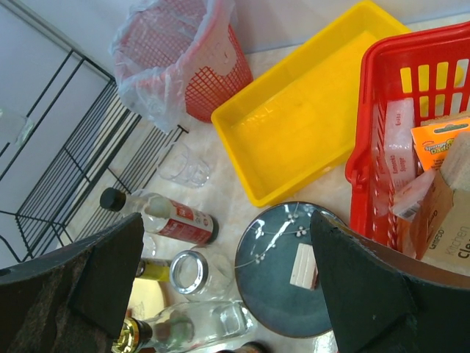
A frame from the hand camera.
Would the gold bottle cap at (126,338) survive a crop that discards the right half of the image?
yes
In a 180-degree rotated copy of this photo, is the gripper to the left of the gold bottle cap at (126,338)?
yes
